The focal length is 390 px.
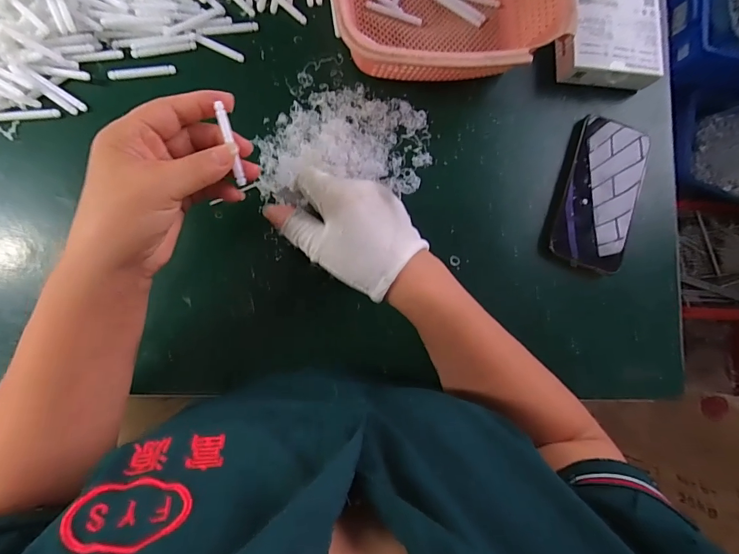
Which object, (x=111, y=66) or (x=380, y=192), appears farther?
(x=111, y=66)

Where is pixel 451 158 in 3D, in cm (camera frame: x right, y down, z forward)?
(8.3, -12.1, 39.3)

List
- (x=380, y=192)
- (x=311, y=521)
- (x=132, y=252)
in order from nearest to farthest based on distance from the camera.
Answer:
(x=311, y=521) < (x=132, y=252) < (x=380, y=192)

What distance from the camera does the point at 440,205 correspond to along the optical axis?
1.274ft

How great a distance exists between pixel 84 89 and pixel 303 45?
208 millimetres

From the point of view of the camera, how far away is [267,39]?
373 mm

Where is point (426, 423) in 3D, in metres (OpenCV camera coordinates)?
(0.033, 0.085, 0.230)

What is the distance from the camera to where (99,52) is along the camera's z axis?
34.5cm

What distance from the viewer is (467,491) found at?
18.8 centimetres

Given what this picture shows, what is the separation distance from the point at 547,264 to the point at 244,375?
31.5 centimetres

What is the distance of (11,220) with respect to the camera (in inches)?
12.84

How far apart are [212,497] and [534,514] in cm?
15.1

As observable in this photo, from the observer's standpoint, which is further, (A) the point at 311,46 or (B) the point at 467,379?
(A) the point at 311,46

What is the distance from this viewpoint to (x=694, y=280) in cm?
111.7

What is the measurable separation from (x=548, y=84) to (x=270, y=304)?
1.221 ft

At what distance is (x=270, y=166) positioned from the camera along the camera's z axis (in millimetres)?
357

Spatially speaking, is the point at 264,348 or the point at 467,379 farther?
the point at 264,348

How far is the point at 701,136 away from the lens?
1044mm

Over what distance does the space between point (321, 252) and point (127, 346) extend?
0.488 feet

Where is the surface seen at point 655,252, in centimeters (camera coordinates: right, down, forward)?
(29.3, -2.6, 40.8)

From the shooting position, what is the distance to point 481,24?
15.55 inches

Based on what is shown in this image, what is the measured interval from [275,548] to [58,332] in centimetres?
18.9

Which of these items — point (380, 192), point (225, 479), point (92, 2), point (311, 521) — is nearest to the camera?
point (311, 521)
